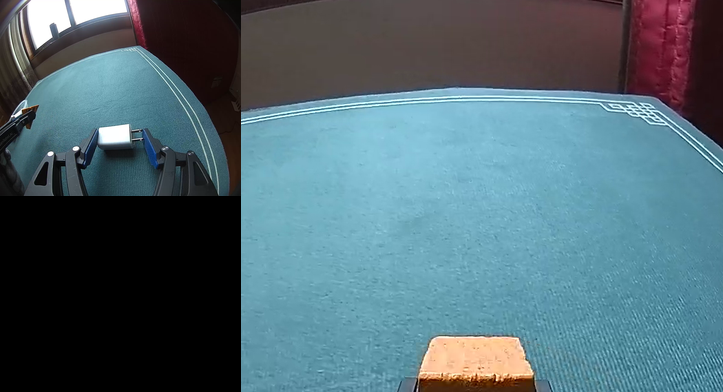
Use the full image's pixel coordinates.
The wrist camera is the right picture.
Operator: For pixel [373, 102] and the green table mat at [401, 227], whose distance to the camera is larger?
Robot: Pixel [373, 102]
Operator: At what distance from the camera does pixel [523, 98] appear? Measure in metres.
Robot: 0.499m
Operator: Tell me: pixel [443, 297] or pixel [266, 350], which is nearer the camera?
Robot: Pixel [266, 350]
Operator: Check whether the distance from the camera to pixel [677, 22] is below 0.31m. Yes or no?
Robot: No
